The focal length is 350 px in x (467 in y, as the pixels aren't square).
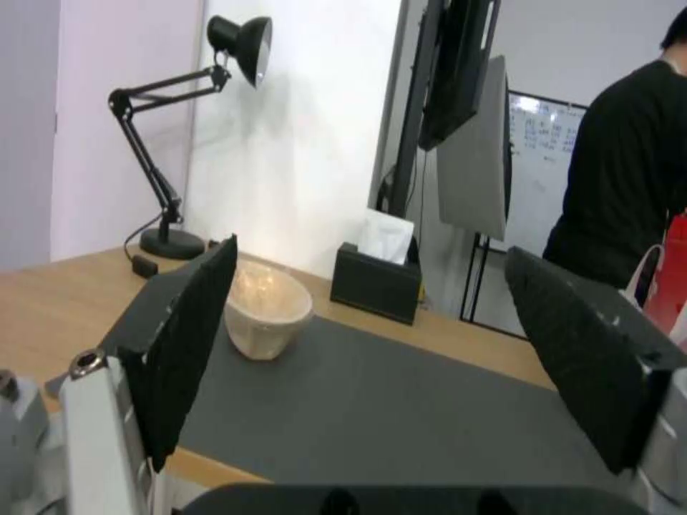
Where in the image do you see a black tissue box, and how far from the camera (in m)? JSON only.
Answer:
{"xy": [378, 287], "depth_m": 0.780}

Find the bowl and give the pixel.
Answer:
(268, 307)

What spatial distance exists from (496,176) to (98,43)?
168.2cm

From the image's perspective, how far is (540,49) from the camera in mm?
2520

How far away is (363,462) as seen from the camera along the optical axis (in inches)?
14.73

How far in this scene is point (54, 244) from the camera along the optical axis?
1.023 meters

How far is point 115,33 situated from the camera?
37.01 inches

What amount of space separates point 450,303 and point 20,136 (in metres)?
2.861

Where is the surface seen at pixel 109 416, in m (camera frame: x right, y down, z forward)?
(-0.042, 0.022, 0.063)

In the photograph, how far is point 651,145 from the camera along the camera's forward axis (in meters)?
1.120

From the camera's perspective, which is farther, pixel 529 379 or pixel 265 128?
pixel 265 128

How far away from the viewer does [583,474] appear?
0.443 m

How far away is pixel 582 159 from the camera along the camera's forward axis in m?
1.292

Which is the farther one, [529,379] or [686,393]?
[529,379]

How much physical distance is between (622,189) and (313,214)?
106.2cm

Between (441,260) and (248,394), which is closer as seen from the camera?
(248,394)

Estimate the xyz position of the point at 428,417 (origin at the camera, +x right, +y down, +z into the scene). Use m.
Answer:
(0.119, 0.165, 0.477)

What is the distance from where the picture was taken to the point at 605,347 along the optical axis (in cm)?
8.4

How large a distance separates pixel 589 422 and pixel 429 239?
3.040m
